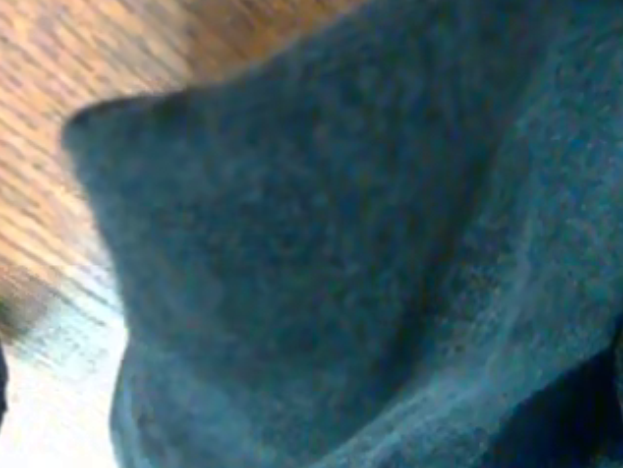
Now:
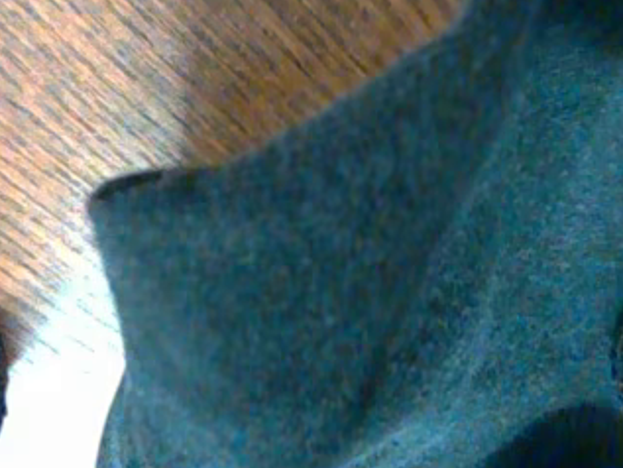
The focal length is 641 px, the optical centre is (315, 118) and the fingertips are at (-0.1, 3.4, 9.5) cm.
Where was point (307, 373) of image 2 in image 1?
[327, 328]
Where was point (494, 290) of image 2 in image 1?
[530, 235]
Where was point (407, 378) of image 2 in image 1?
[439, 332]
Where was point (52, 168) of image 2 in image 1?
[49, 109]
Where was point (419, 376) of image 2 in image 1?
[452, 329]
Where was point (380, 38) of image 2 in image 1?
out of view
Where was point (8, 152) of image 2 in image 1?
[2, 93]
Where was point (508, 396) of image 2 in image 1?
[544, 347]
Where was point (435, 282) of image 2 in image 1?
[469, 226]
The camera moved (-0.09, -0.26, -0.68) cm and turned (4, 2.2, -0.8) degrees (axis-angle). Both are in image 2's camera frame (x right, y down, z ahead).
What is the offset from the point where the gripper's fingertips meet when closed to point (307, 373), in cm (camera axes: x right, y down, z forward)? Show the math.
Same point in image 1: (327, 328)
Lens distortion: small
Without the rotation = (327, 328) rotated by (-4, -2.2, 0.8) degrees = (299, 379)
Disparity in x = 299 - 307 = -8 px, too small to triangulate
Estimated depth ≈ 8.9 cm
Right of the camera = (x - centre x) × depth / focal length = (307 - 315) × 8.9 / 641 = -0.1 cm
Down from the camera = (y - centre y) × depth / focal length = (373 - 118) × 8.9 / 641 = 3.5 cm
Offset = (right, down, depth) - fingertips = (-0.1, 3.5, 8.9) - (-0.1, 3.4, 9.5) = (0.0, 0.1, -0.6) cm
If I closed now, would that point be between the fingertips? yes
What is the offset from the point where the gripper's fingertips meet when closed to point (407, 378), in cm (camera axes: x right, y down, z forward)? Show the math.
Same point in image 1: (439, 332)
Lens distortion: small
Without the rotation = (439, 332) rotated by (-4, -2.2, 0.8) degrees = (413, 383)
Disparity in x = 413 - 407 = 6 px, too small to triangulate
Estimated depth ≈ 9.8 cm
Right of the camera = (x - centre x) × depth / focal length = (407 - 315) × 9.8 / 641 = 1.4 cm
Down from the camera = (y - centre y) × depth / focal length = (378 - 118) × 9.8 / 641 = 4.0 cm
Offset = (right, down, depth) - fingertips = (1.4, 4.0, 9.8) - (-0.1, 3.4, 9.5) = (1.5, 0.6, 0.3) cm
If I closed now, would that point be between the fingertips? yes
